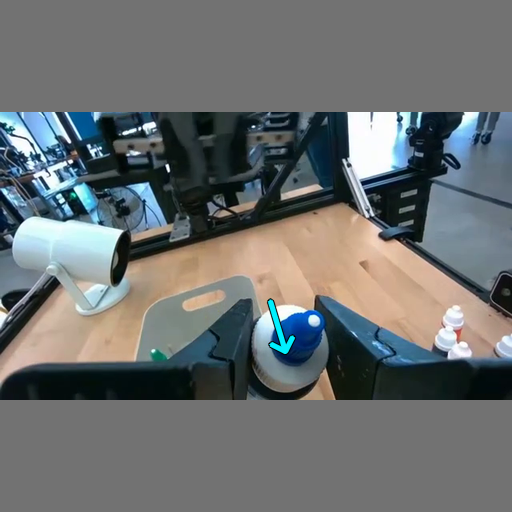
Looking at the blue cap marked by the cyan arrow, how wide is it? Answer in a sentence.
The width across the blue cap marked by the cyan arrow works out to 1.2 centimeters.
